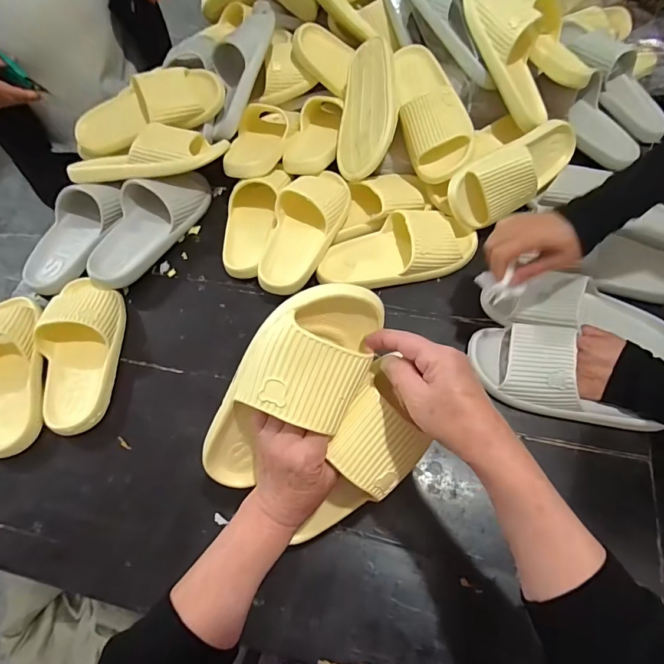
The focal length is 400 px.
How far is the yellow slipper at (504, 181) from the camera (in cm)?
63.2
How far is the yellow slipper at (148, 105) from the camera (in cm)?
71.7
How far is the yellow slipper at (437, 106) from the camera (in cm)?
67.0
